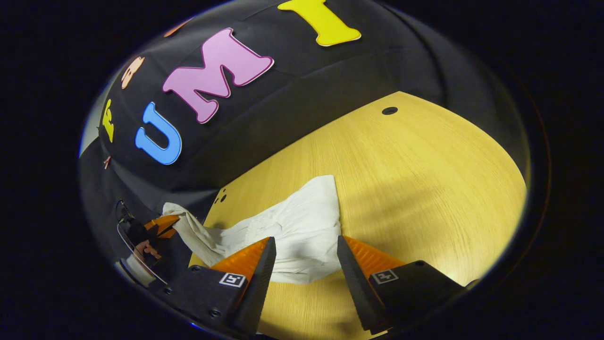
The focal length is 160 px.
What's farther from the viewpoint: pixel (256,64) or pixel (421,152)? Pixel (256,64)
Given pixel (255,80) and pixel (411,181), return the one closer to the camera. Pixel (411,181)
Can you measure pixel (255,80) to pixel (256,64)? About 2.6 inches
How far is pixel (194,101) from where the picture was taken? About 15.3 inches
